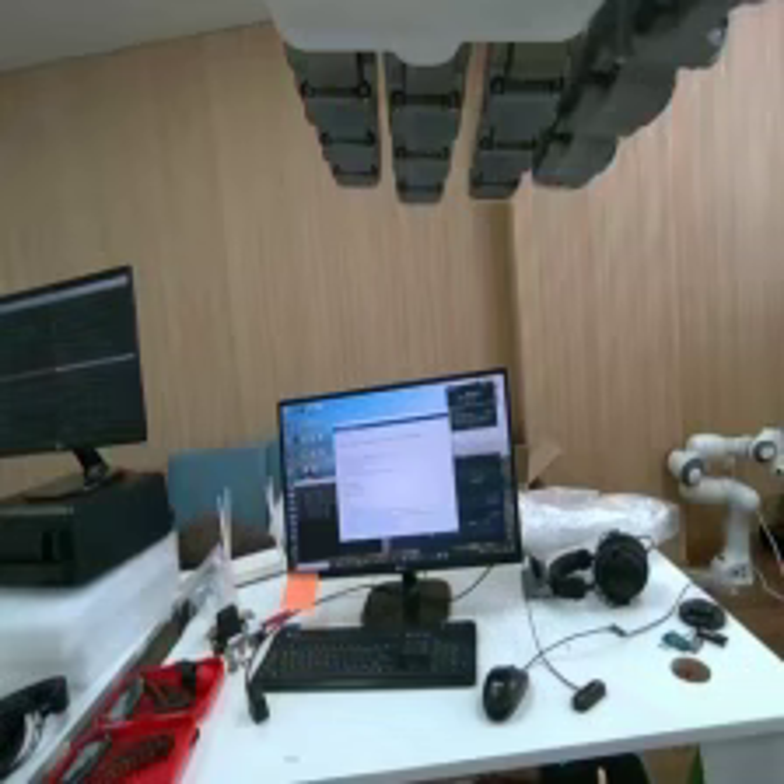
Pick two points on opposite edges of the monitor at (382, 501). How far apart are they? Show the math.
Physical span ≈ 53.6 cm
Edges: (284, 511), (514, 490)
Apparent span = √((514 − 284)² + (511 − 490)²) = 231 px
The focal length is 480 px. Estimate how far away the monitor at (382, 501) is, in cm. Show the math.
Distance from the camera = focal length × physical span / apparent span = 480 × 53.6 / 231 = 111.4 cm
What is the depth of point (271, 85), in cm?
274.4
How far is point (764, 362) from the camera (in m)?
2.648
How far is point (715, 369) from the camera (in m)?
2.647
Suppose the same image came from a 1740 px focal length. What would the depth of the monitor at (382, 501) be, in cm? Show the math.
Distance from the camera = focal length × physical span / apparent span = 1740 × 53.6 / 231 = 403.7 cm
